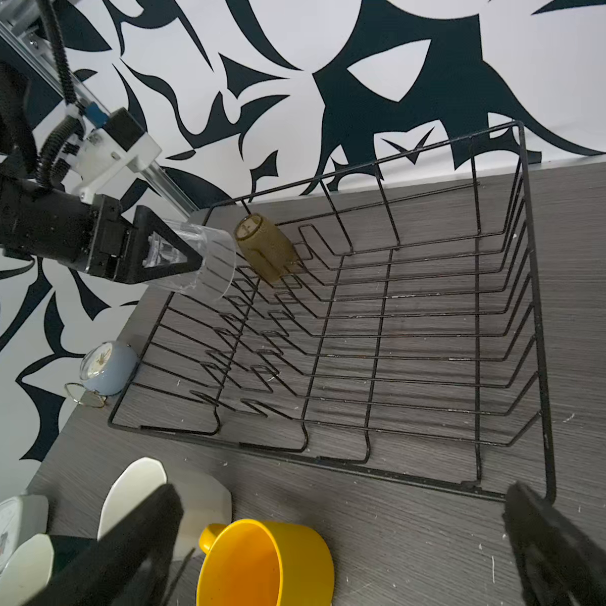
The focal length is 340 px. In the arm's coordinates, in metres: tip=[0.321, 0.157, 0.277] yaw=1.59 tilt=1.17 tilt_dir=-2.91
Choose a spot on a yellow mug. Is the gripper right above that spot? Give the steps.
Yellow mug: pixel (259, 582)
Spot straight below the gripper: (478, 553)
Error right in the picture: about -0.195 m
Error up in the picture: about -0.016 m
Picture right, in the arm's axes = (cos(yaw), sin(yaw)) = (cos(1.59), sin(1.59)) = (-0.019, 1.000)
Picture up, in the arm's axes = (-sin(yaw), cos(yaw)) = (-1.000, -0.019)
Move = error right * picture right + error up * picture up = -0.195 * (-0.019, 1.000) + (-0.016) * (-1.000, -0.019) = (0.020, -0.195) m
Target = tip + move = (0.321, 0.157) + (0.020, -0.195) = (0.341, -0.038) m
Length of the move = sqrt(0.020^2 + (-0.195)^2) = 0.196 m
Lined up (within 0.02 m)? 0.196 >= 0.02, so no
